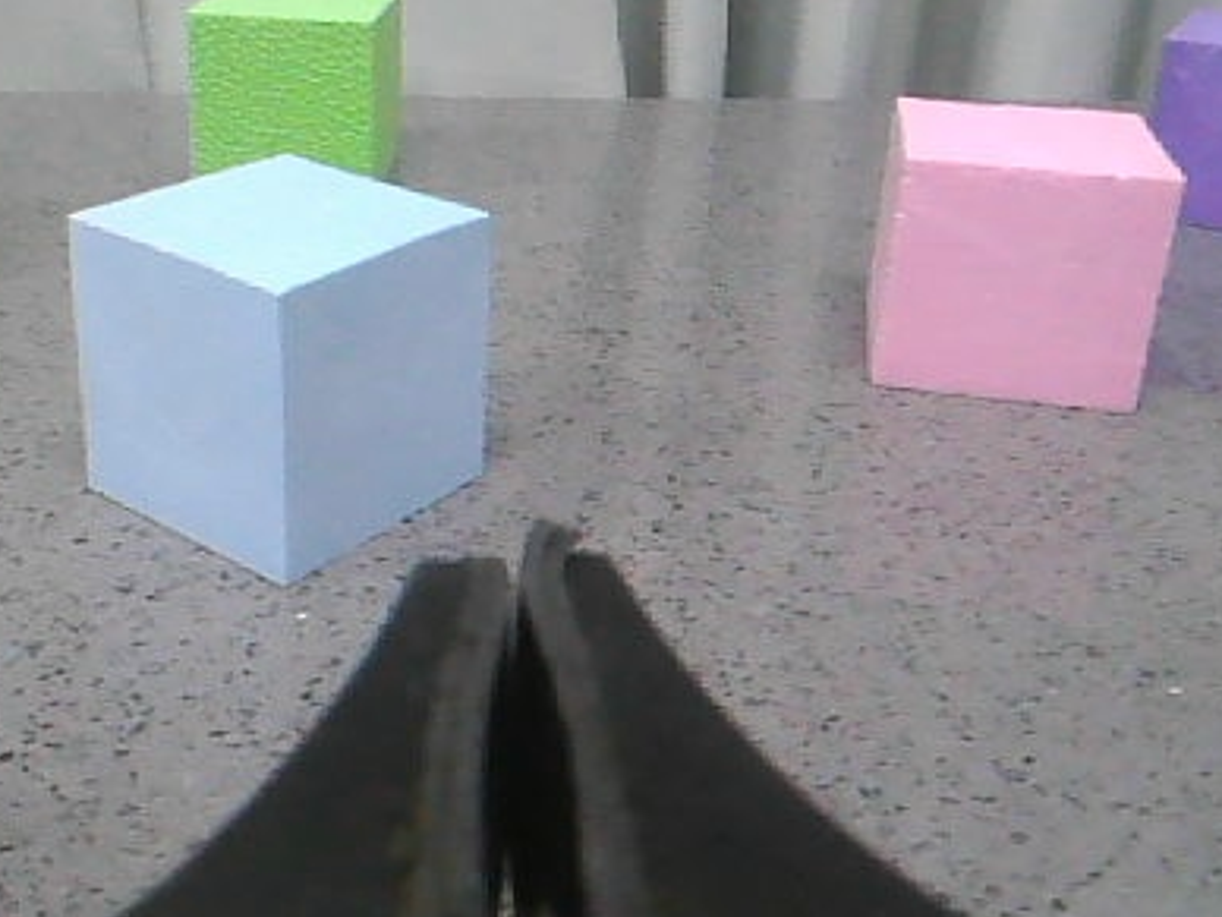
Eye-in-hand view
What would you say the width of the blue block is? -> 8.1 cm
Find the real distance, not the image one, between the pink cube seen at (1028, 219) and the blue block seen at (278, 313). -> 18.7 cm
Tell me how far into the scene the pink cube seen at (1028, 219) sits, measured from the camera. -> 36.2 cm
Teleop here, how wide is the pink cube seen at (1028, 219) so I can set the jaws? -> 6.4 cm
